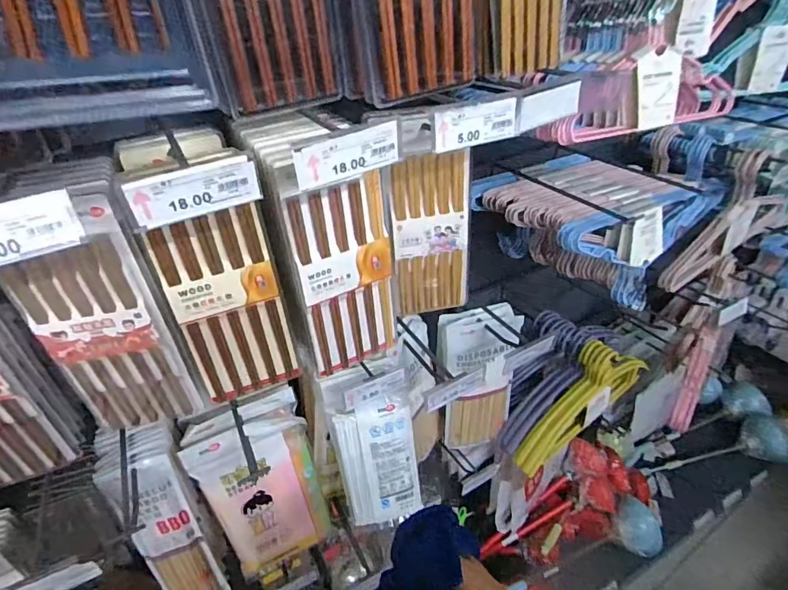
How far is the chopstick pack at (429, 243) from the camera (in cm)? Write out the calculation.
Edge pixels: (428, 154), (428, 312)
Physical size: about 21.6 cm
Size in pixels = 312 - 154 = 158 px
Focal length: about 470 px
Distance from the camera = focal length * physical size / size in pixels = 470 * 21.6 / 158 = 64.3 cm
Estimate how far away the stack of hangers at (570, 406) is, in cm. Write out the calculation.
Edge pixels: (618, 353), (522, 471)
Physical size: about 30.2 cm
Size in pixels = sqrt((618 - 522)^2 + (471 - 353)^2) = 152 px
Distance from the camera = focal length * physical size / size in pixels = 470 * 30.2 / 152 = 93.4 cm
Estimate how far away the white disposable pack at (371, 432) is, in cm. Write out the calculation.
Edge pixels: (358, 365), (386, 523)
Physical size: about 25.6 cm
Size in pixels = sqrt((386 - 358)^2 + (523 - 365)^2) = 160 px
Distance from the camera = focal length * physical size / size in pixels = 470 * 25.6 / 160 = 75.2 cm
